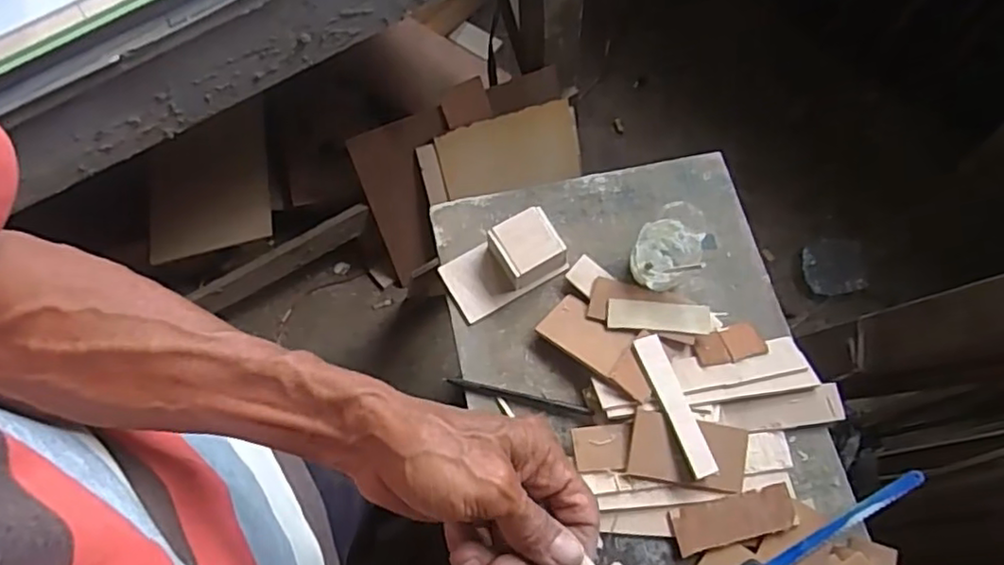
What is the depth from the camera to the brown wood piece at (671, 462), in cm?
61.6
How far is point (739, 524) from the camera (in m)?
0.60
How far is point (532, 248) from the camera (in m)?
0.67
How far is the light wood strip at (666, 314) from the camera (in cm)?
66.7
